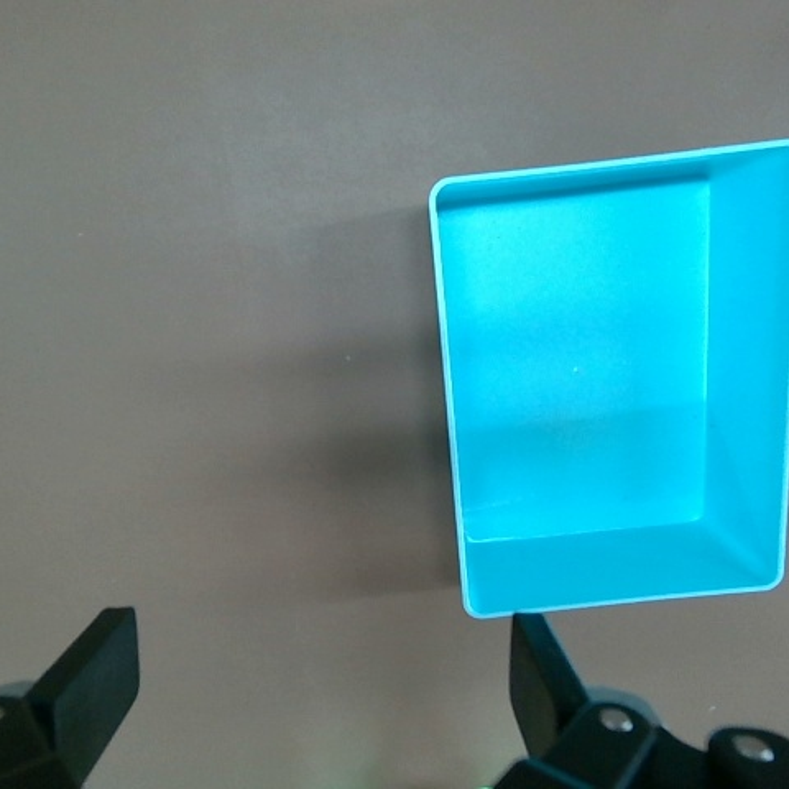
Forward distance along the approach axis, fingertips to the turquoise bin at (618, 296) (m)? Roughly is fine. 0.37 m
How should the TCP move vertically in its camera image, up or down, to point straight at the turquoise bin? Up
Lateral offset, tool tip to the turquoise bin (m)? Roughly is fine. Right: 0.22 m
